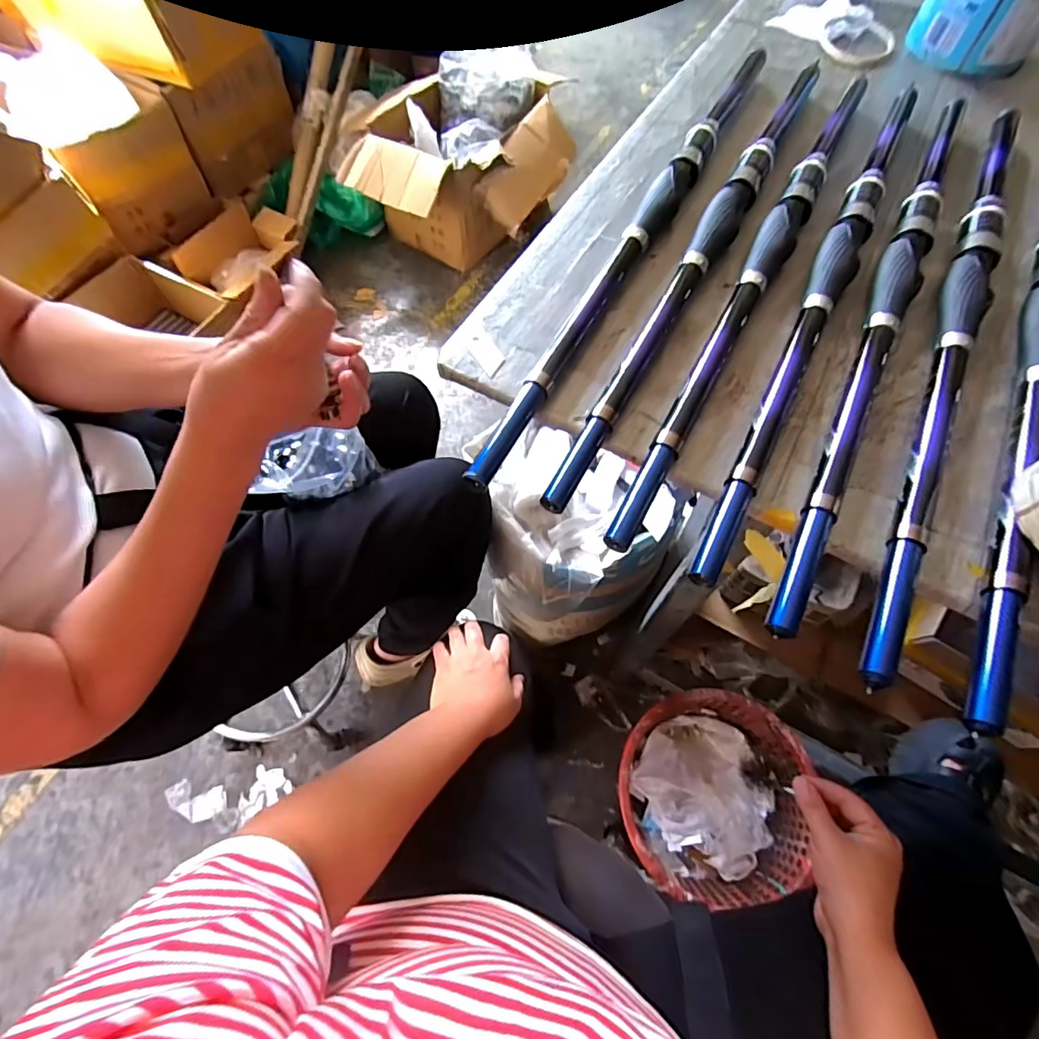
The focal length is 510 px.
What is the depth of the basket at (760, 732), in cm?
77.6
